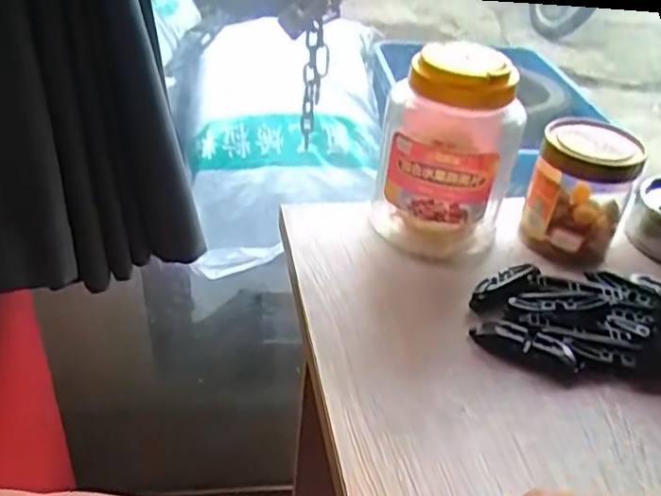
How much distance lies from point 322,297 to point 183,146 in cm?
62.7

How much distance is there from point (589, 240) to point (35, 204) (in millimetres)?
638

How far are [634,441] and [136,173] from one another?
1.364 feet

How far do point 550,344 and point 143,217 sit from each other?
0.388 meters

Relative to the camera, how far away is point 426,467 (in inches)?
16.16

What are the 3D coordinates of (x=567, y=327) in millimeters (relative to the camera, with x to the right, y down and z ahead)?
(181, 61, 504)

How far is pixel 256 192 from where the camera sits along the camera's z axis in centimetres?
114.6

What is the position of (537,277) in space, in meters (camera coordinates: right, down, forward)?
(0.172, 0.025, 0.551)

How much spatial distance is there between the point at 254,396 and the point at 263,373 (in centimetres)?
7.9

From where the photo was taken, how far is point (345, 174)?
1230 millimetres

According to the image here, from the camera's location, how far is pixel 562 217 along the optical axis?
60.5cm

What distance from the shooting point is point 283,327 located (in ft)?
4.213

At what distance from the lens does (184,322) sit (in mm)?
1163

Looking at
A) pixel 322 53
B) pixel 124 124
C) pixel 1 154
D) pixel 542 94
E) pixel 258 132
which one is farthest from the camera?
pixel 542 94

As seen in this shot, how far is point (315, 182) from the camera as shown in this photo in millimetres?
1210

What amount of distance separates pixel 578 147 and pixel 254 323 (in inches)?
30.85

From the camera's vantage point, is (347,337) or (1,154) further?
(1,154)

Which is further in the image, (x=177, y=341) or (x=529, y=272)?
(x=177, y=341)

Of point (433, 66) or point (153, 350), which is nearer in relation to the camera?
point (433, 66)

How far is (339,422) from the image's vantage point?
0.434m

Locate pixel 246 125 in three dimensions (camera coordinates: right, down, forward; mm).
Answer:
(-150, -219, 1183)

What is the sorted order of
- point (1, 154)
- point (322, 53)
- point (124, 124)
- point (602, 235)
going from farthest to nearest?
point (322, 53), point (1, 154), point (602, 235), point (124, 124)

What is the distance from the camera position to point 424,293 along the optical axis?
0.551 m
